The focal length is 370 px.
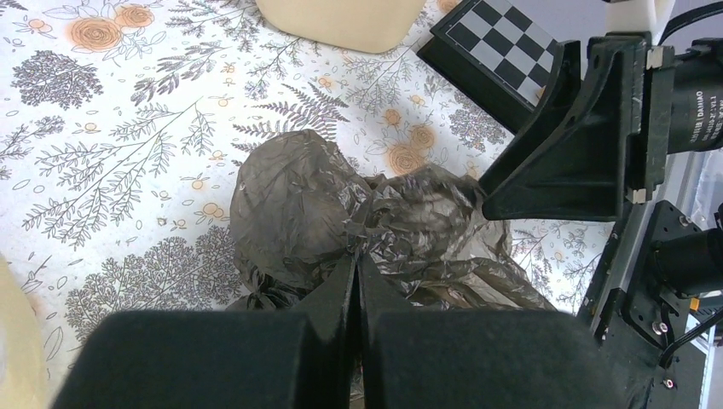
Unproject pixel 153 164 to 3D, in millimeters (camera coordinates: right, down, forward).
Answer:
(-173, -36, 300)

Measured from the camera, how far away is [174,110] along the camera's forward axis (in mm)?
325

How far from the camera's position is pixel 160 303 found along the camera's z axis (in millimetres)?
263

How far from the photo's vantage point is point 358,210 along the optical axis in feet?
0.566

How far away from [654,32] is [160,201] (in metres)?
0.345

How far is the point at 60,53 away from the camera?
31.3 centimetres

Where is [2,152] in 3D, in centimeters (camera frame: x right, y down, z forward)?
(-26.8, -4.2, 26.9)

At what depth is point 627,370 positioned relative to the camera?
35.5 centimetres

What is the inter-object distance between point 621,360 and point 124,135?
19.87 inches

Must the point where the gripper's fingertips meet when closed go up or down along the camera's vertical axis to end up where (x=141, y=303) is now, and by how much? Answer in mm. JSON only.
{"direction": "down", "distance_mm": 49}

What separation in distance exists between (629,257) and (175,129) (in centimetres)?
50.3

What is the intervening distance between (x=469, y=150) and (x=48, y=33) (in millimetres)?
417

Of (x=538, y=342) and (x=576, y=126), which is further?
(x=576, y=126)

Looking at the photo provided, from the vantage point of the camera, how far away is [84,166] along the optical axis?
28.3 cm

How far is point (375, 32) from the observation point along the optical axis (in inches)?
15.76

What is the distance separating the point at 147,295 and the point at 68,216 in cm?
8.3

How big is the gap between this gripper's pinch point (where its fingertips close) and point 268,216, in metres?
0.061

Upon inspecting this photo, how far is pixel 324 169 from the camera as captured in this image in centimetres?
19.0

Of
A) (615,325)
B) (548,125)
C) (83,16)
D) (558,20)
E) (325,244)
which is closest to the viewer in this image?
(325,244)

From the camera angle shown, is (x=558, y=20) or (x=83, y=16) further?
(x=558, y=20)

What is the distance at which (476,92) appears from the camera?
442 millimetres

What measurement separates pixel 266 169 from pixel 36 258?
7.45 inches

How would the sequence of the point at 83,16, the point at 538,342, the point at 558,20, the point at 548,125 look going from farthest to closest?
1. the point at 558,20
2. the point at 83,16
3. the point at 548,125
4. the point at 538,342

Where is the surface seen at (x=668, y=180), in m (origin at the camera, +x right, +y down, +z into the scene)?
(0.433, -0.040, 0.514)

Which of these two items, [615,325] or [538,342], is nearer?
[538,342]

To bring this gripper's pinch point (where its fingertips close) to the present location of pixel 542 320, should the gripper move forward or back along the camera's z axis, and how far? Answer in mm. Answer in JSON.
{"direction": "back", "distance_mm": 114}

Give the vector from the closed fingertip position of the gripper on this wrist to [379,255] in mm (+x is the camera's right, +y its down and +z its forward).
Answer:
(9, 1, 9)
